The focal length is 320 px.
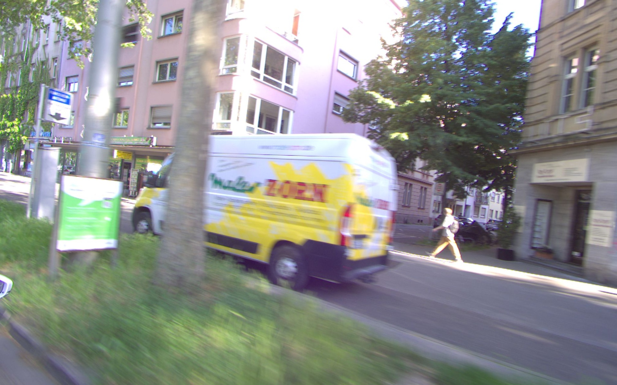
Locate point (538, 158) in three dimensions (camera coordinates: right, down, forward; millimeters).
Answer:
(8559, -1558, 11872)

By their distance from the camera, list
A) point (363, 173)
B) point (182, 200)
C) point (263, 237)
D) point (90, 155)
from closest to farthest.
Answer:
1. point (182, 200)
2. point (90, 155)
3. point (363, 173)
4. point (263, 237)

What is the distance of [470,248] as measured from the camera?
1570 centimetres

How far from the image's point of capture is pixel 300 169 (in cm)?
497

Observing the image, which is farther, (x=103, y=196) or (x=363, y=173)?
(x=363, y=173)

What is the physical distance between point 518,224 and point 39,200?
20.6 metres

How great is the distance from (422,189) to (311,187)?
31040mm

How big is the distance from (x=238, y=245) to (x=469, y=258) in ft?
32.3

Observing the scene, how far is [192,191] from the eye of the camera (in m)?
3.50

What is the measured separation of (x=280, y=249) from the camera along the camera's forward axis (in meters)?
5.28

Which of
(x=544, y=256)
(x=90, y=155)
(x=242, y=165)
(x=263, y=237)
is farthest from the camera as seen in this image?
(x=544, y=256)

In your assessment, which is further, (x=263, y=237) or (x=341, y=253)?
(x=263, y=237)

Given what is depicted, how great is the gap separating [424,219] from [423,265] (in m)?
26.4

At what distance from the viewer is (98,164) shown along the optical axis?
3.95 metres

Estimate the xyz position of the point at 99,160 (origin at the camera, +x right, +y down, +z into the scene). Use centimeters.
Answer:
(-264, -48, 397)

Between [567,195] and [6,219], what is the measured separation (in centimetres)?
1674

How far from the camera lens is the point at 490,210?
52.1 m

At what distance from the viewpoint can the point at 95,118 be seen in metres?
3.90

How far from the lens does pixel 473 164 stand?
53.7 feet

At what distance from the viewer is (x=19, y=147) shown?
102ft

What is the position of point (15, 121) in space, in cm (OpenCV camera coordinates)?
(-2956, -773, 3184)

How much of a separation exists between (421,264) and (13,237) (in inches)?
360

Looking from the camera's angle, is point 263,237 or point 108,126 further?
point 263,237
